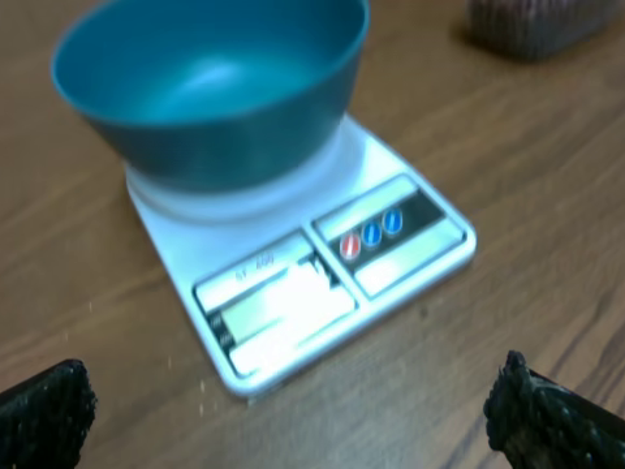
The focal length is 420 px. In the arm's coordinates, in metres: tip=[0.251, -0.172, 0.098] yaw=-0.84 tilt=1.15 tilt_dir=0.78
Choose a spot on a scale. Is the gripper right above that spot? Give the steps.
Scale: at (311, 282)
Going straight down, the gripper lands: below the image
Offset right in the image ≈ -0.002 m
Offset up in the image ≈ 0.086 m
Image right, in the arm's axes = (cos(yaw), sin(yaw)) = (cos(-0.84), sin(-0.84)) = (0.667, -0.745)
Image up, in the arm's axes = (-sin(yaw), cos(yaw)) = (0.745, 0.667)
Move = offset right × image right + offset up × image up = -0.002 × (0.667, -0.745) + 0.086 × (0.745, 0.667) = (0.063, 0.059) m
New position = tip + move = (0.251, -0.172) + (0.063, 0.059) = (0.314, -0.113) m
Length of the move = √(0.063² + 0.059²) = 0.086 m
Lined up (within 0.02 m)? 0.086 ≥ 0.02, so no
